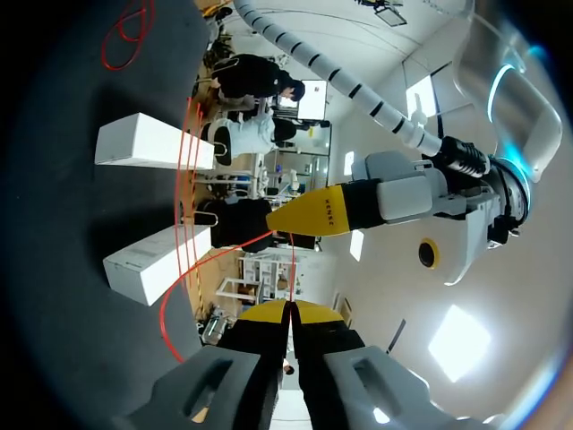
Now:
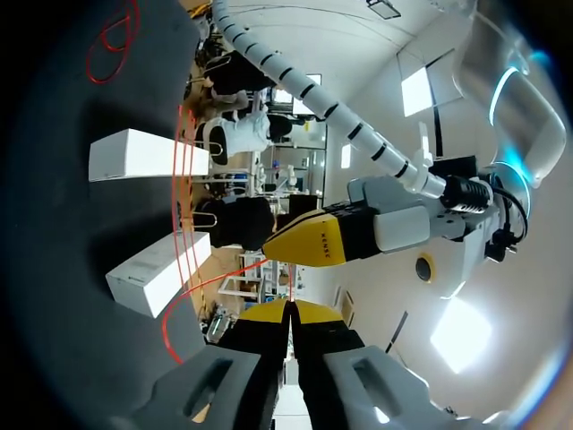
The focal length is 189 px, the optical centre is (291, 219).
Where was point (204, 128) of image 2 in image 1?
[209, 128]
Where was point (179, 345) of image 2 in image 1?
[173, 340]
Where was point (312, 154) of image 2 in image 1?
[316, 160]
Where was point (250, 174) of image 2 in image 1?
[253, 176]
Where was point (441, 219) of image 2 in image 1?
[443, 198]
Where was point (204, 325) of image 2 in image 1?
[200, 326]
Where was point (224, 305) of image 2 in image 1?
[221, 306]
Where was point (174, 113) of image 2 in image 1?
[182, 106]
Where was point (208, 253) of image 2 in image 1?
[208, 249]
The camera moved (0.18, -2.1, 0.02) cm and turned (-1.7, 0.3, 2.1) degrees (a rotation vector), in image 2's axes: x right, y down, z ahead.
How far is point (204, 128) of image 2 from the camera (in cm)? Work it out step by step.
In image 1: (209, 128)
Lens distortion: too large to triangulate
Depth ≈ 121.0 cm
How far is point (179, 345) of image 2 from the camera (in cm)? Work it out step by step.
In image 1: (173, 340)
Lens distortion: too large to triangulate
Depth ≈ 40.5 cm
